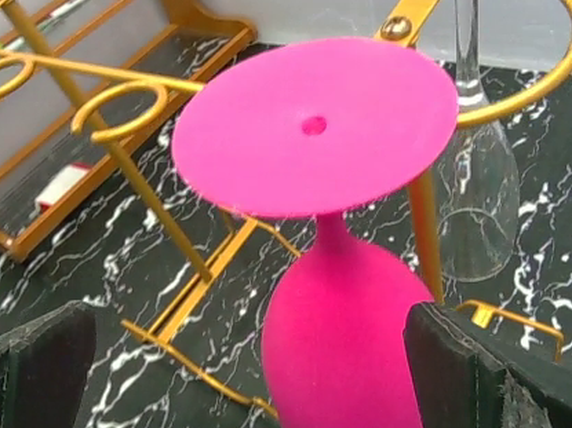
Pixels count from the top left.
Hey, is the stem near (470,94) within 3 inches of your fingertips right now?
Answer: Nope
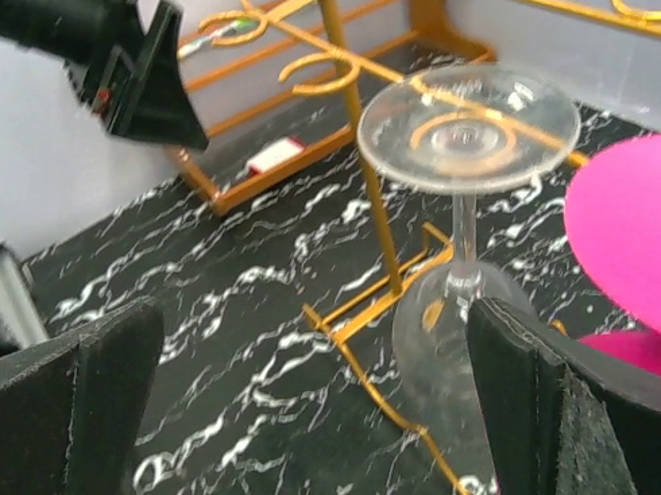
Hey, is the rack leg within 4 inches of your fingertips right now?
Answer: Nope
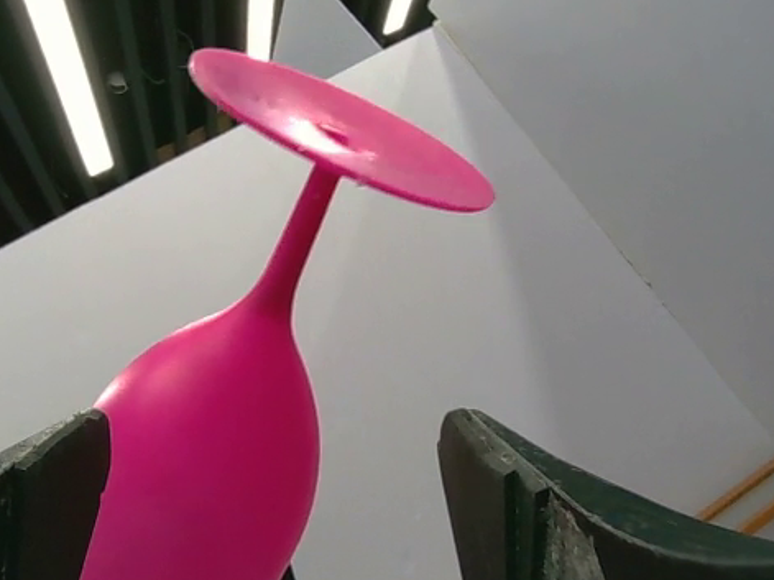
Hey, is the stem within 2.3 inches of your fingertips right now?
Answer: Yep
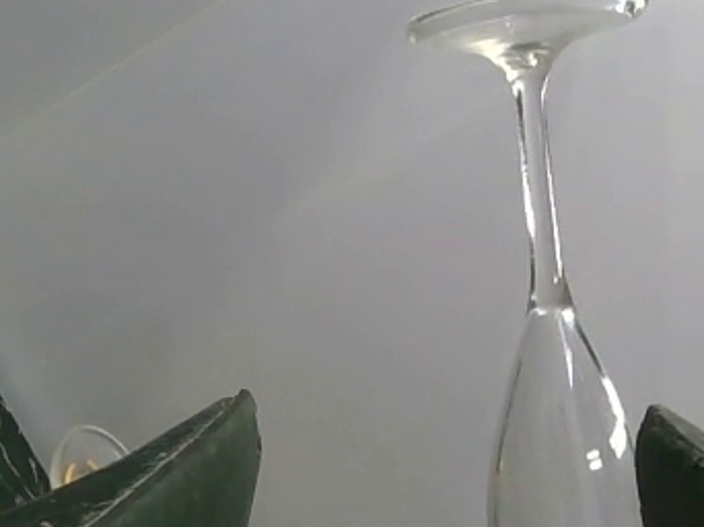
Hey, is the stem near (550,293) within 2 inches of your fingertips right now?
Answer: Nope
